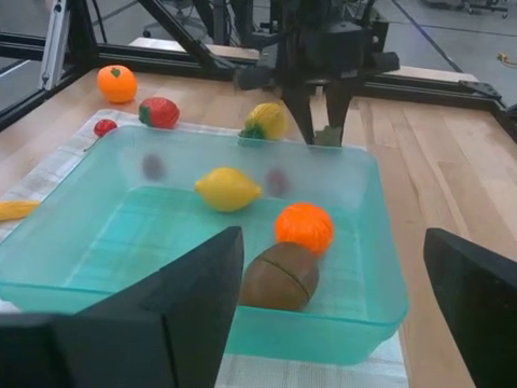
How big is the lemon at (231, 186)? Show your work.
Actual size ~ 4.5 cm
Edge pixels: (207, 204), (245, 176)
Apparent size = sqrt((245 - 207)**2 + (204 - 176)**2) = 47 px
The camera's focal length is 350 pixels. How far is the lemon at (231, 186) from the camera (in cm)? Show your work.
Distance = focal length * actual size / apparent size = 350 * 4.5 / 47 = 33.5 cm
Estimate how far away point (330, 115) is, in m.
0.407
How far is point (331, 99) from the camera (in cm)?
40.2
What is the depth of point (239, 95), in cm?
57.5
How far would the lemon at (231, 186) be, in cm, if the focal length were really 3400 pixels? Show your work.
Distance = focal length * actual size / apparent size = 3400 * 4.5 / 47 = 325.5 cm
